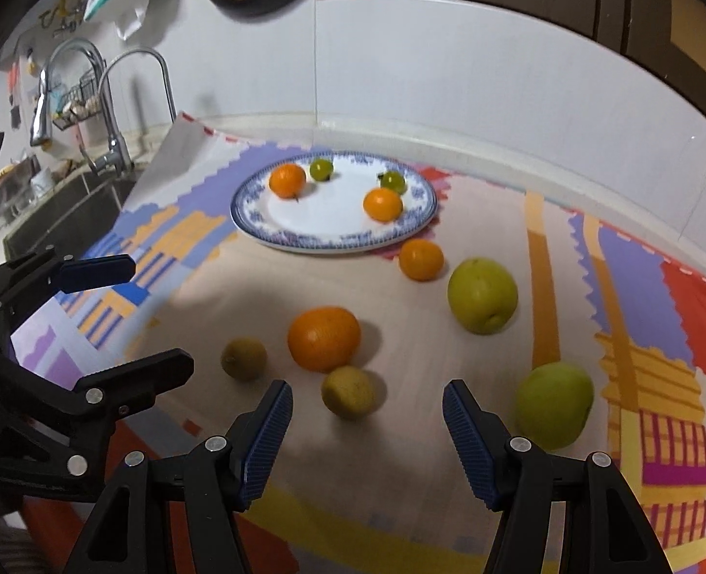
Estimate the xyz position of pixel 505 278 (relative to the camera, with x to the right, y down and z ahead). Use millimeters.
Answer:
(95, -6, 170)

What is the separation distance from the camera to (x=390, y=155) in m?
0.377

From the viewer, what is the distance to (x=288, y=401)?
11.1 centimetres

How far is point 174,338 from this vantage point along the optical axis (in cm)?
19.0

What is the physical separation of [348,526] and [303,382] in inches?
3.44

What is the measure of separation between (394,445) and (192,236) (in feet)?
0.884

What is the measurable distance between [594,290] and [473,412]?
0.241m

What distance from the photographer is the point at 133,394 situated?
82mm

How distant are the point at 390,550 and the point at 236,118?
22.96 inches

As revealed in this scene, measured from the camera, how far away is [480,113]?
301 mm

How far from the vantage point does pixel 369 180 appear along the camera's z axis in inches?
13.42

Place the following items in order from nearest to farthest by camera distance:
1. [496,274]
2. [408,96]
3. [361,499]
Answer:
[361,499], [496,274], [408,96]

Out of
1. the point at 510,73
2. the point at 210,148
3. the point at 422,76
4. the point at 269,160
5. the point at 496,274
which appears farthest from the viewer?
the point at 210,148

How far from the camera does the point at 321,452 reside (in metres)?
0.140

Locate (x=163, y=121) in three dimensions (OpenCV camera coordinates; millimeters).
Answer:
(-426, -374, 493)

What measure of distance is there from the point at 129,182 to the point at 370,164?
513mm

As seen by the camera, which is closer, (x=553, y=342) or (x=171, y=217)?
(x=553, y=342)

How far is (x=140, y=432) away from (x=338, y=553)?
139mm

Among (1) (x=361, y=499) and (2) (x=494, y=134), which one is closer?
(1) (x=361, y=499)

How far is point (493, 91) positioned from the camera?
0.272m

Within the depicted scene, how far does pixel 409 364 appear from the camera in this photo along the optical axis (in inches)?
7.01

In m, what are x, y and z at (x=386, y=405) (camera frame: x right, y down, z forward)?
(0.018, 0.067, 0.160)
